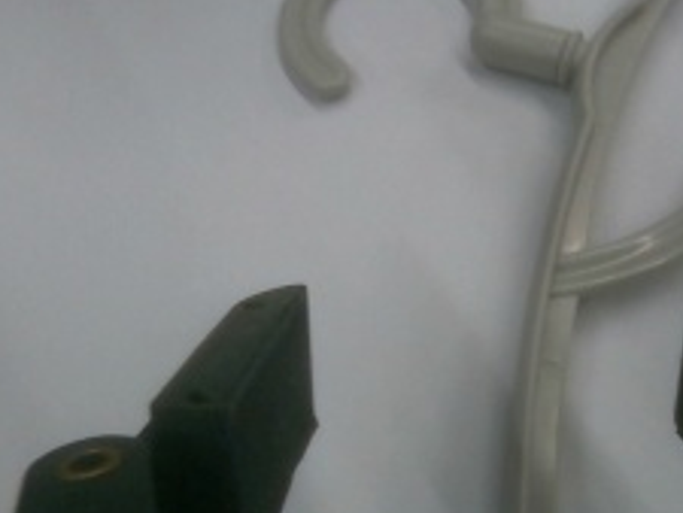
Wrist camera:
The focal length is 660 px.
Find the distance between the spot at pixel <56, 295> and the camera.
6.4 inches
2 inches — is the spot at pixel <523, 192> closer than that to the camera? Write 1 for yes and 0 for no.
0
Work out whether the spot at pixel <92, 156> or the spot at pixel <599, 353> is the more distant one.
The spot at pixel <92, 156>
Tell me the distance from the viewpoint to the spot at pixel <532, 50>.
6.4 inches
Along the viewing direction, how far away is the spot at pixel <535, 116>?
6.5 inches
What is the distance between the camera and the spot at pixel <429, 198>?
6.3 inches
